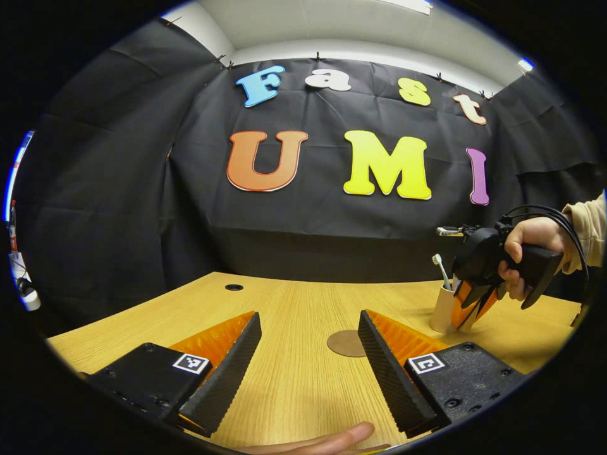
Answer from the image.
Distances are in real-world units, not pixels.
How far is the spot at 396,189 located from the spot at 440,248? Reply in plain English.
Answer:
It's about 31.3 cm.
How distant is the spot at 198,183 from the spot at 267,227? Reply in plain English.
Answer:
That's roughly 31.3 cm.
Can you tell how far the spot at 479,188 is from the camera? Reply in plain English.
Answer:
That's 61.0 cm.
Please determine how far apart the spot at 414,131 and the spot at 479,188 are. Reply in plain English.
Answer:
Just about 40.4 cm.
